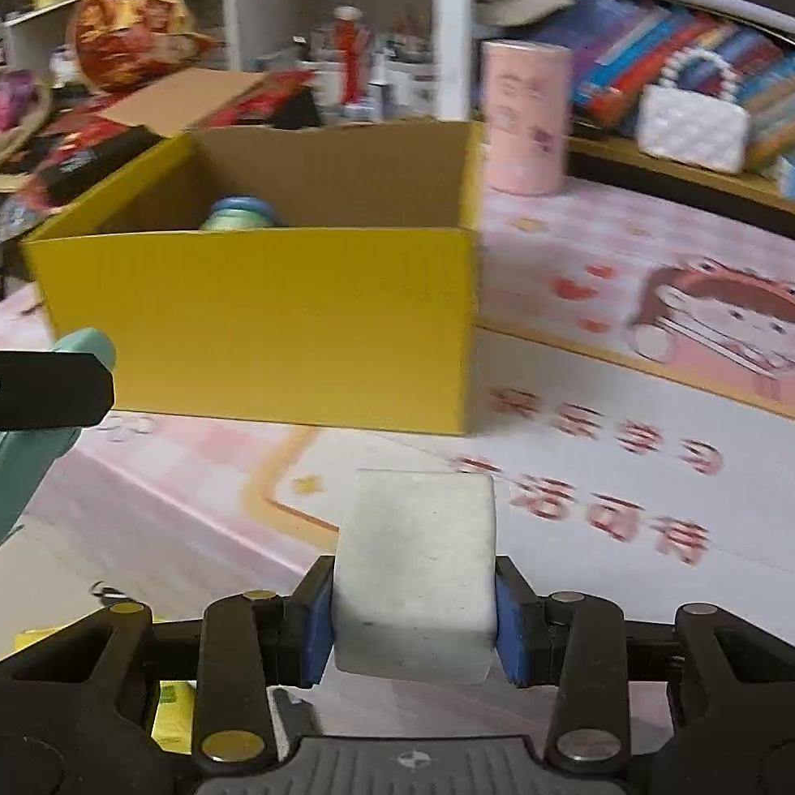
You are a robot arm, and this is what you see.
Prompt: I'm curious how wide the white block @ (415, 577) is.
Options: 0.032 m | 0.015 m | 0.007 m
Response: 0.032 m

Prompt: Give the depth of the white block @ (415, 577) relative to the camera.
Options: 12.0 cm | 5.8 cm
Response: 12.0 cm

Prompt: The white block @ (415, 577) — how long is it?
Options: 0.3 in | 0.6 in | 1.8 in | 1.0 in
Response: 1.8 in

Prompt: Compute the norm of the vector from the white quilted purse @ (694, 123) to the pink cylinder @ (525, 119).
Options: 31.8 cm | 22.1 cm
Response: 22.1 cm

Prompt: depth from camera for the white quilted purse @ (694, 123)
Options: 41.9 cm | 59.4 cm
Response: 59.4 cm

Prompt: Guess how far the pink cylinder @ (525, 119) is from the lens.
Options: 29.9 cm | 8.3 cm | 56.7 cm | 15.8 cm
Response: 56.7 cm

